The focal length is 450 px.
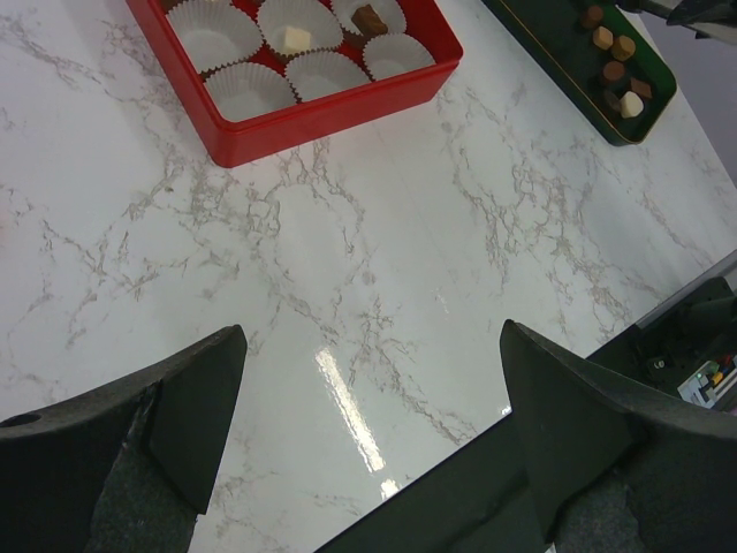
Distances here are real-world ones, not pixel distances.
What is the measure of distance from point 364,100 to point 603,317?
1.117ft

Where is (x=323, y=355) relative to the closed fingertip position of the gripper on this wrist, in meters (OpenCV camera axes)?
(-0.040, 0.044, 0.218)

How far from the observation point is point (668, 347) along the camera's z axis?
1.639ft

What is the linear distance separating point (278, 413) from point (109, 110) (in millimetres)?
272

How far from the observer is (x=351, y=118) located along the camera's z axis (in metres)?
0.41

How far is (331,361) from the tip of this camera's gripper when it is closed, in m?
0.23

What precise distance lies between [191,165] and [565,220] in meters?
0.39

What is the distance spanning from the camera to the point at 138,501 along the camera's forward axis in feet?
0.27

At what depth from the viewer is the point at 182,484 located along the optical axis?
102 mm

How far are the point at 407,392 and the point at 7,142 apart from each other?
1.172 feet

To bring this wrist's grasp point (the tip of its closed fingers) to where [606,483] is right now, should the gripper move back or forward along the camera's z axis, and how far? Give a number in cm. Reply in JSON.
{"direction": "back", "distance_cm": 6.8}

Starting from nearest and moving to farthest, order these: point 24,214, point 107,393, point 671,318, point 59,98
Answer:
point 107,393, point 24,214, point 59,98, point 671,318

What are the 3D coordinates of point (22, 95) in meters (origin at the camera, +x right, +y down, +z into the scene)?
(-0.263, -0.136, 0.333)

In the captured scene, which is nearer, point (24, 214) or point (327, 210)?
point (24, 214)

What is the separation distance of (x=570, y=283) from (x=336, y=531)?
0.34m

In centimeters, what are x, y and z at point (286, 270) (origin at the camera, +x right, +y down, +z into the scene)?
(-7.3, -0.7, 37.3)

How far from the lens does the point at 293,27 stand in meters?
0.42

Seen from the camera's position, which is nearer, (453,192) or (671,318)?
(453,192)

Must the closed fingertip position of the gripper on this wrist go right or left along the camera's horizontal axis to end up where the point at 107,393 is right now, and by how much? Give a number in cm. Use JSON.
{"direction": "left", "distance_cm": 5.1}

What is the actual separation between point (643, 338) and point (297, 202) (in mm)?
397

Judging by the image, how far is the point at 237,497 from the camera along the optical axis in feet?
1.05

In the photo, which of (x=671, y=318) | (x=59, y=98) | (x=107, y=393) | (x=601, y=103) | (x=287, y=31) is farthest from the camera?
(x=601, y=103)

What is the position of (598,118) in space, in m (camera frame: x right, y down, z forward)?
(0.274, -0.196, 0.548)

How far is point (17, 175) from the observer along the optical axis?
319 mm

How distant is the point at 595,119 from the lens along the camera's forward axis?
554mm

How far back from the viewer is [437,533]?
0.36 metres

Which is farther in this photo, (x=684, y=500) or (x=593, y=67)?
(x=593, y=67)
